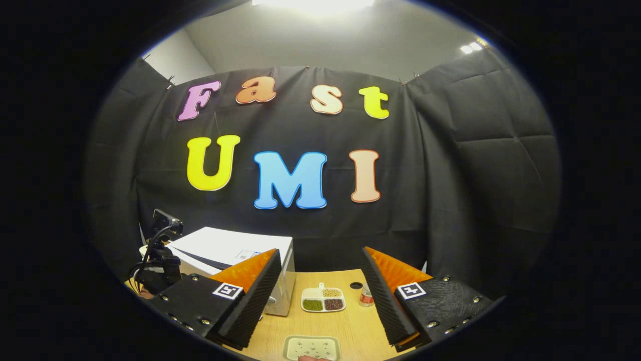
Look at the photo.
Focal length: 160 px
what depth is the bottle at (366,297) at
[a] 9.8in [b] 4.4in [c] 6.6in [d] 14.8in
d
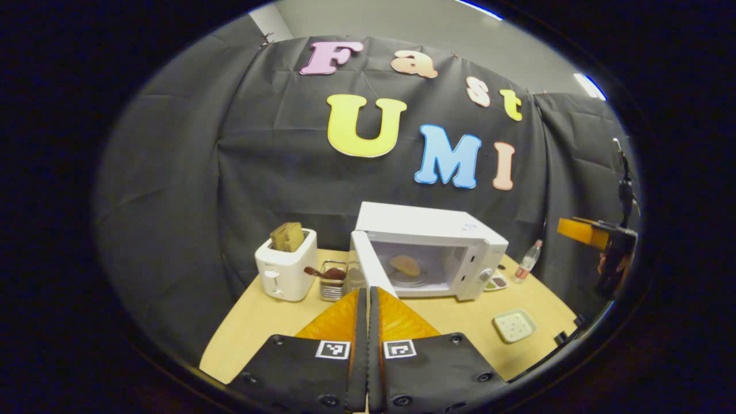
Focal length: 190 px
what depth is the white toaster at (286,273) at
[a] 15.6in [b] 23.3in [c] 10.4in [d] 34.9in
a
